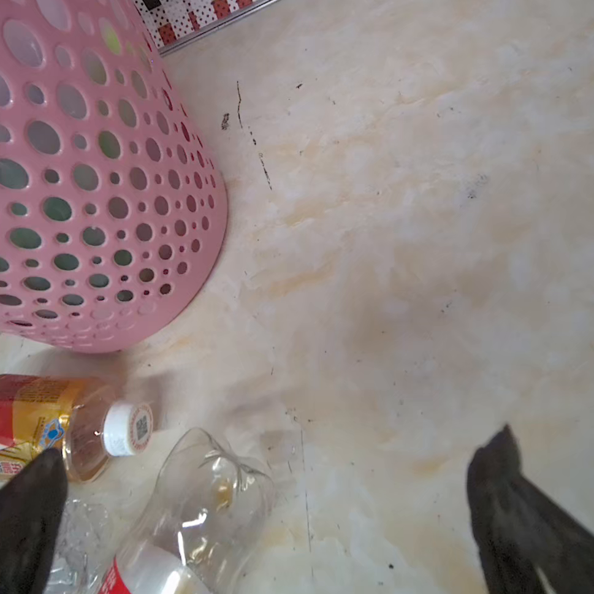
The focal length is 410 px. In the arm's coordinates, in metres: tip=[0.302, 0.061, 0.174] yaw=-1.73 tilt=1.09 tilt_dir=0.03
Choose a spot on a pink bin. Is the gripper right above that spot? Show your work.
Pink bin: pixel (5, 159)
Where the gripper would land: (365, 515)
Gap right in the image ~ -0.107 m
Gap up in the image ~ 0.111 m
Image right, in the arm's axes = (cos(yaw), sin(yaw)) = (cos(-1.73), sin(-1.73)) = (-0.159, -0.987)
Image up, in the arm's axes = (-sin(yaw), cos(yaw)) = (0.987, -0.159)
Move = gap right * image right + gap up * image up = -0.107 * (-0.159, -0.987) + 0.111 * (0.987, -0.159) = (0.127, 0.088) m
New position = tip + move = (0.302, 0.061) + (0.127, 0.088) = (0.429, 0.149) m
Distance to move = sqrt(0.127**2 + 0.088**2) = 0.155 m
Lined up (within 0.02 m)? 0.155 >= 0.02, so no
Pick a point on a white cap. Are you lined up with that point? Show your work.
White cap: pixel (131, 417)
Where the gripper would land: (365, 515)
Gap right in the image ~ -0.132 m
Gap up in the image ~ 0.049 m
Image right, in the arm's axes = (cos(yaw), sin(yaw)) = (cos(-1.73), sin(-1.73)) = (-0.159, -0.987)
Image up, in the arm's axes = (-sin(yaw), cos(yaw)) = (0.987, -0.159)
Move = gap right * image right + gap up * image up = -0.132 * (-0.159, -0.987) + 0.049 * (0.987, -0.159) = (0.069, 0.122) m
New position = tip + move = (0.302, 0.061) + (0.069, 0.122) = (0.371, 0.183) m
Distance to move = sqrt(0.069**2 + 0.122**2) = 0.140 m
Lined up (within 0.02 m)? 0.140 >= 0.02, so no
